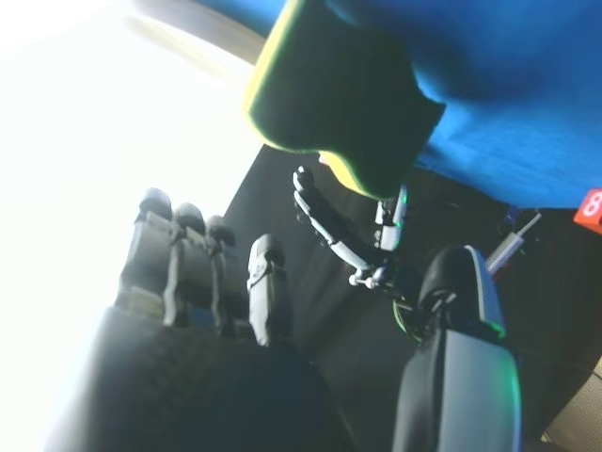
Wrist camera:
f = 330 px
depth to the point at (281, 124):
140 mm.
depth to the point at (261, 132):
139 mm.
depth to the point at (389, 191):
185 mm.
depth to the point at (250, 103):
133 mm.
